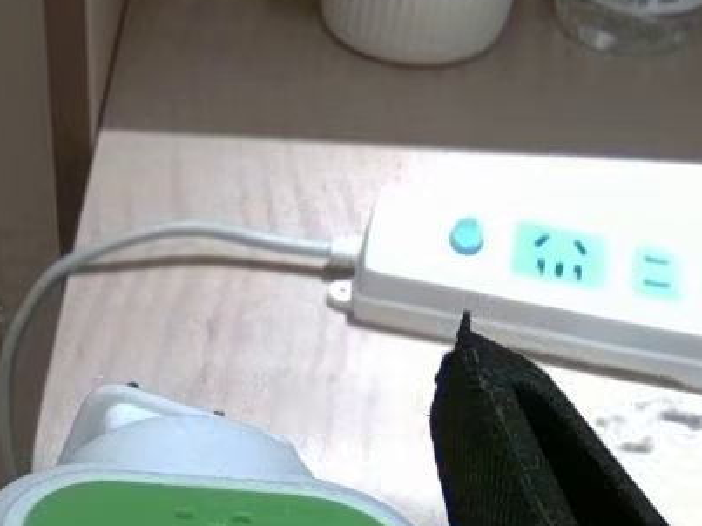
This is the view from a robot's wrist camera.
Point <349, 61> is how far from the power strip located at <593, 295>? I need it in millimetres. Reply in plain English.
About 200 millimetres, straight-line.
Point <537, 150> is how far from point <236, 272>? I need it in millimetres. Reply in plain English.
About 157 millimetres, straight-line.
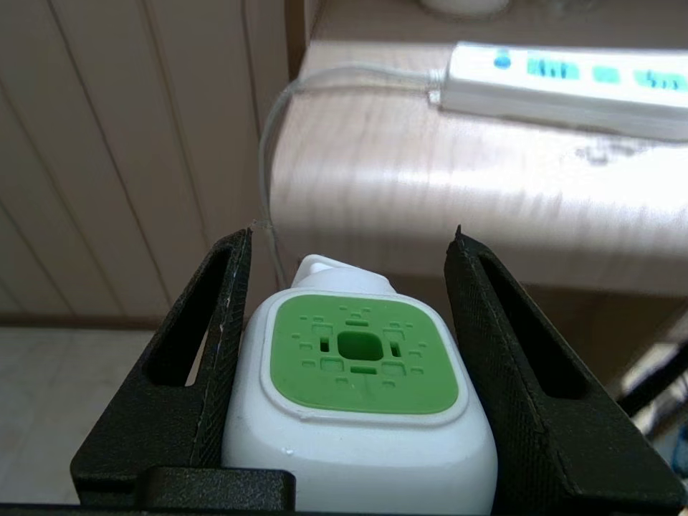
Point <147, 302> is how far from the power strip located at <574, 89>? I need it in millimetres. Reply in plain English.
About 891 millimetres, straight-line.
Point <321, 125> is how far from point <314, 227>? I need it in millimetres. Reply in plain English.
About 78 millimetres, straight-line.
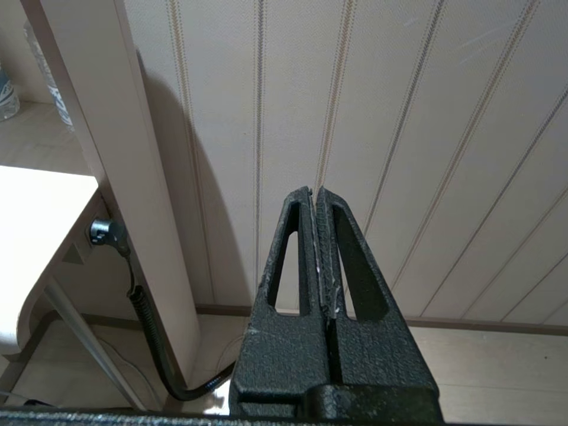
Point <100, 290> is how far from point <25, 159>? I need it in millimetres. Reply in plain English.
About 630 millimetres, straight-line.
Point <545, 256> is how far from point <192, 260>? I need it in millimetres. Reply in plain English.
About 785 millimetres, straight-line.
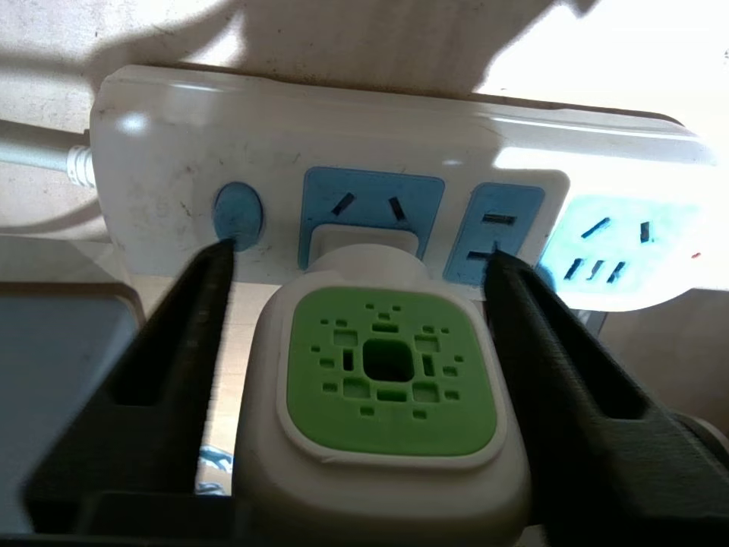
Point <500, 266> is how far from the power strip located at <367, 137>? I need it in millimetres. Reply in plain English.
About 43 millimetres, straight-line.
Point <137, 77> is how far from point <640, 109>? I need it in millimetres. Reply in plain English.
About 147 millimetres, straight-line.
